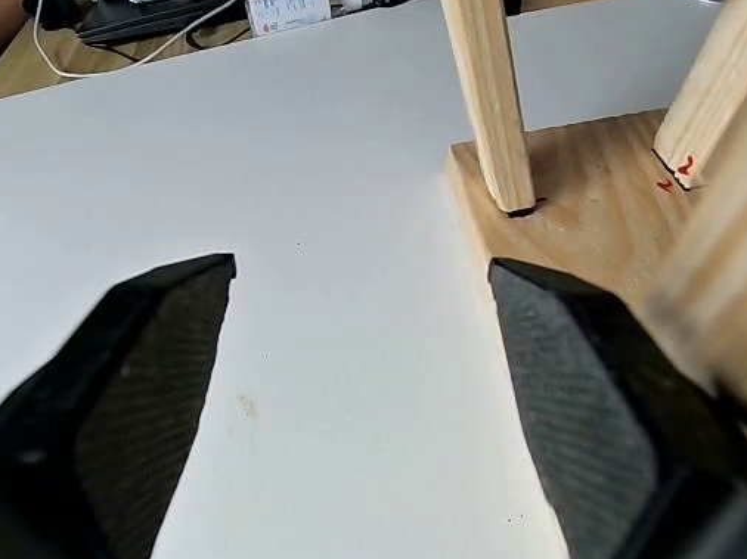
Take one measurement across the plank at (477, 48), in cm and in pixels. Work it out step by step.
Real size ~ 2.1 cm
Opposite edges: (453, 53), (508, 42)
Apparent size = sqrt((508 - 453)**2 + (53 - 42)**2) = 56 px
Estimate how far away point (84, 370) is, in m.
0.058
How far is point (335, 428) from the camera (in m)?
0.209
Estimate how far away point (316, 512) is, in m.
0.189
